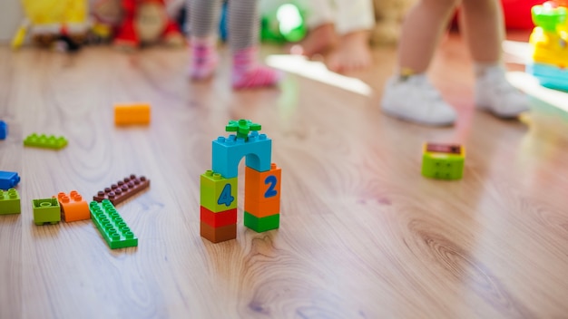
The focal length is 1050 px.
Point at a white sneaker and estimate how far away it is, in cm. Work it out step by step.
Position in the image: (416, 101)
Edge pixels: (385, 89), (455, 117)
Size in pixels = √((455 - 385)² + (117 - 89)²) = 75 px
Real size ≈ 11.2 cm
Depth = focal length × real size / size in pixels = 1050 × 11.2 / 75 = 156.8 cm
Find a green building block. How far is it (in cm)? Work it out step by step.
Position in the image: (112, 225)
Edge pixels: (92, 201), (129, 246)
Size in pixels = √((129 - 92)² + (246 - 201)²) = 58 px
Real size ≈ 6.0 cm
Depth = focal length × real size / size in pixels = 1050 × 6.0 / 58 = 108.6 cm
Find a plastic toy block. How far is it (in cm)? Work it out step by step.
Position in the image: (239, 149)
Edge pixels: (212, 159), (271, 148)
Size in pixels = √((271 - 212)² + (159 - 148)²) = 60 px
Real size ≈ 6.0 cm
Depth = focal length × real size / size in pixels = 1050 × 6.0 / 60 = 105.0 cm
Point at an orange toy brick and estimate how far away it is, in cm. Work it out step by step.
Position in the image: (262, 191)
Edge pixels: (260, 217), (272, 163)
Size in pixels = √((272 - 260)² + (217 - 163)²) = 55 px
Real size ≈ 5.7 cm
Depth = focal length × real size / size in pixels = 1050 × 5.7 / 55 = 108.8 cm
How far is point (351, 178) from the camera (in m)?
1.29
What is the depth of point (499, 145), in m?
1.46
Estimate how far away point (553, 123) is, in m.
1.57
